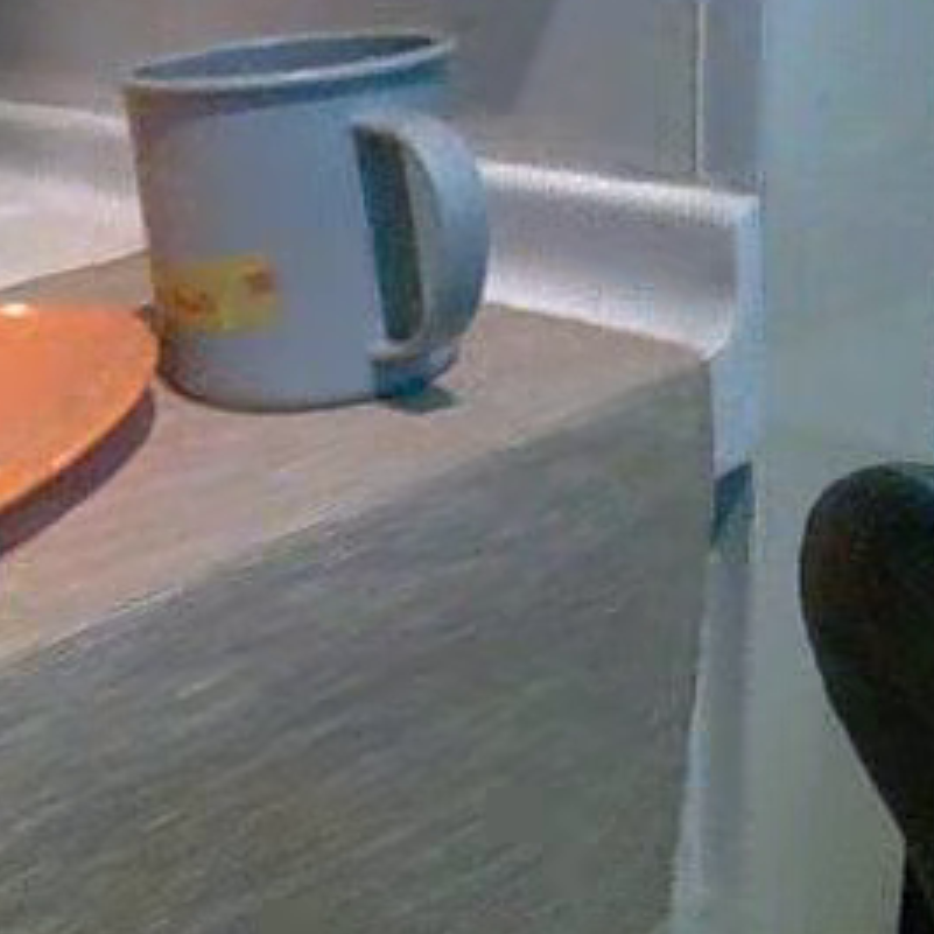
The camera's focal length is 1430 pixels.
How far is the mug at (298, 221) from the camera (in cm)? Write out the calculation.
True size ≈ 7.8 cm
Edge pixels: (153, 242), (482, 195)
Size in pixels = √((482 − 153)² + (242 − 195)²) = 332 px
Depth = focal length × true size ÷ size in pixels = 1430 × 7.8 ÷ 332 = 33.6 cm
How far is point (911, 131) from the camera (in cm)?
35.8
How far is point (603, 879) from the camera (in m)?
0.379
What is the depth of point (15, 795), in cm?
24.7
